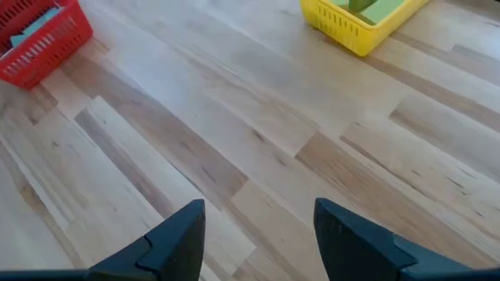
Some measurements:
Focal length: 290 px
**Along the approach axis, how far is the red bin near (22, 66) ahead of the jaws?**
300 millimetres

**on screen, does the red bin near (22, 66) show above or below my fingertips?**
above

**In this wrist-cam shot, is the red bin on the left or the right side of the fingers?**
left

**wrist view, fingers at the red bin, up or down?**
up

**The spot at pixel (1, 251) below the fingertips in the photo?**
yes

